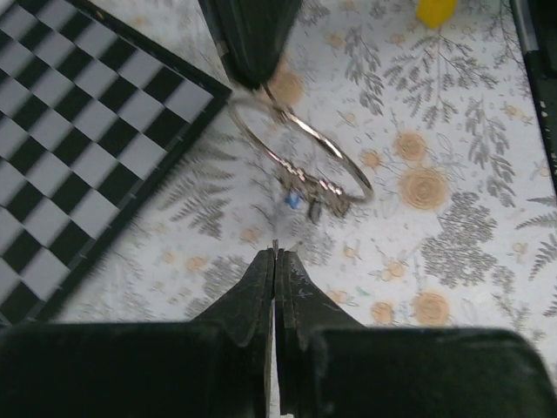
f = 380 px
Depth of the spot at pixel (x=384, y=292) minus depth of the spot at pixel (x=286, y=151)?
-0.050 m
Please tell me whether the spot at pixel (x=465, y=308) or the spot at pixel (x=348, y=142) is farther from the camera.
the spot at pixel (x=348, y=142)
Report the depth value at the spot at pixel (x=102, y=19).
0.423 m
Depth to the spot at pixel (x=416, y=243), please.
0.322 m
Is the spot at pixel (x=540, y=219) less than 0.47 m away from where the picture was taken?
yep
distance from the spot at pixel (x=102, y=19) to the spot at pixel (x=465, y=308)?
0.475 m
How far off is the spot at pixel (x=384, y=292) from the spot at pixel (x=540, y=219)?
0.146 m
